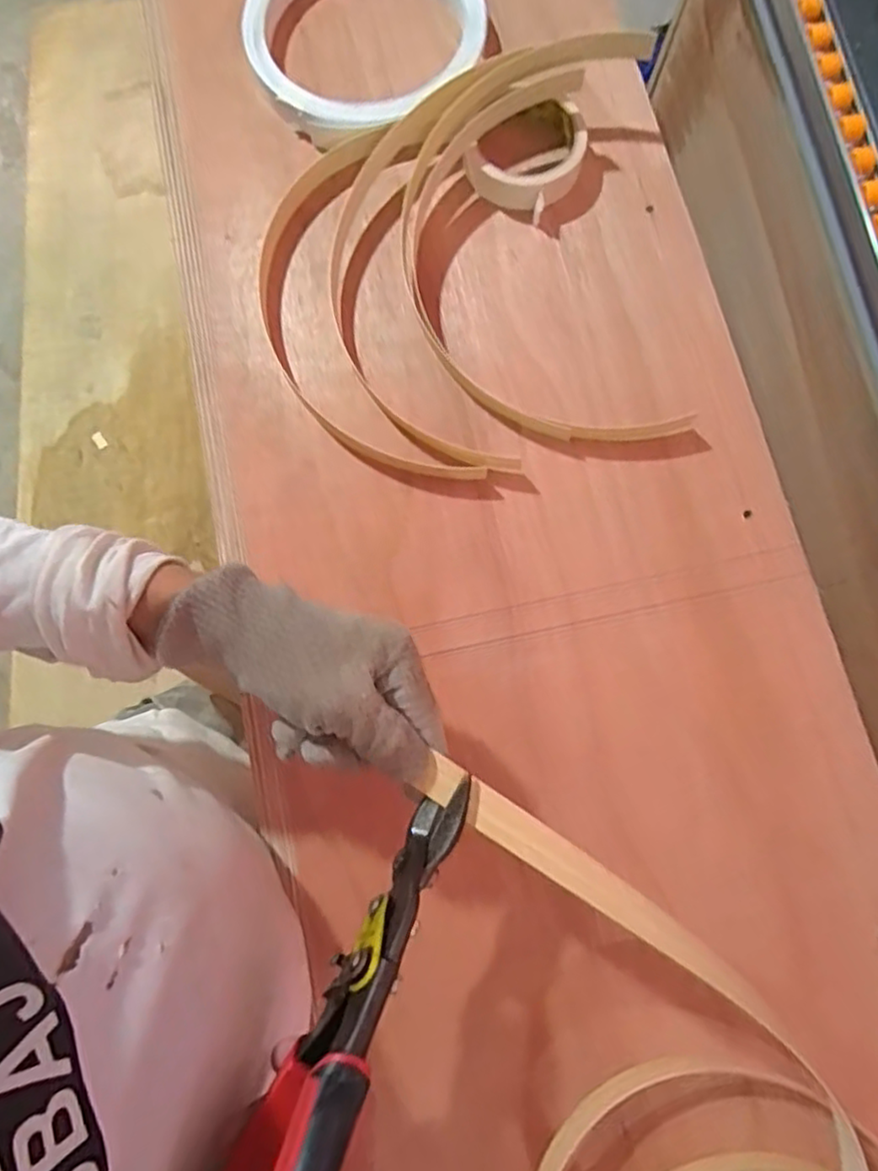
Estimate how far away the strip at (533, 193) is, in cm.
49.3
